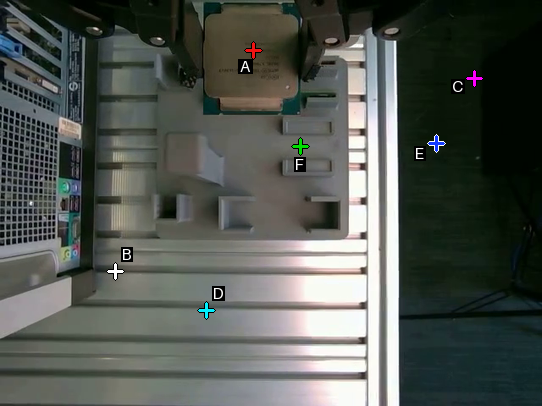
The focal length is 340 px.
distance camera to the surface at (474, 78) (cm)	123
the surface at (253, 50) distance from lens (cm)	15
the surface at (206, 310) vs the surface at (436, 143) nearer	surface at (206, 310)
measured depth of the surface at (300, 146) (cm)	38
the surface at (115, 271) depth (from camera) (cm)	38
